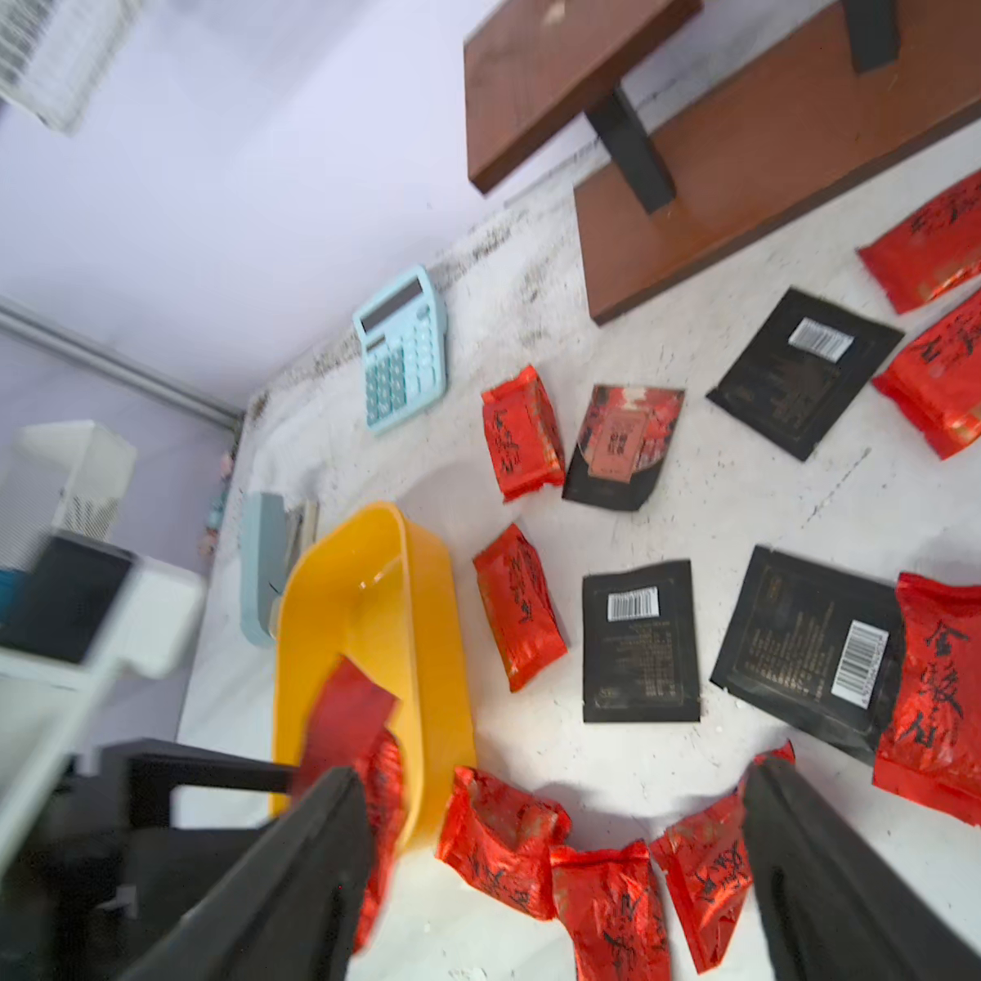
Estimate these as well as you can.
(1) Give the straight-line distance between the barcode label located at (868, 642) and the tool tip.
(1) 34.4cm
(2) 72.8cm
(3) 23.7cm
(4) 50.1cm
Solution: (3) 23.7cm
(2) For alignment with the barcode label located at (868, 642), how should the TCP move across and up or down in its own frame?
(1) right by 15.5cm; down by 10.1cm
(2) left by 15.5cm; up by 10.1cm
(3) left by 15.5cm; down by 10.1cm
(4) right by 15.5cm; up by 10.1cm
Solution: (1) right by 15.5cm; down by 10.1cm
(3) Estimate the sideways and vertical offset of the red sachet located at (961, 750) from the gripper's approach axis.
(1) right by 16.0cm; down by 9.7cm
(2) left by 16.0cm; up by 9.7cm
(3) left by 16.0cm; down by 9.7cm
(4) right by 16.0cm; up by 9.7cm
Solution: (1) right by 16.0cm; down by 9.7cm
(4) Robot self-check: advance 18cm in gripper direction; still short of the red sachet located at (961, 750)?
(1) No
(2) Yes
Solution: (1) No
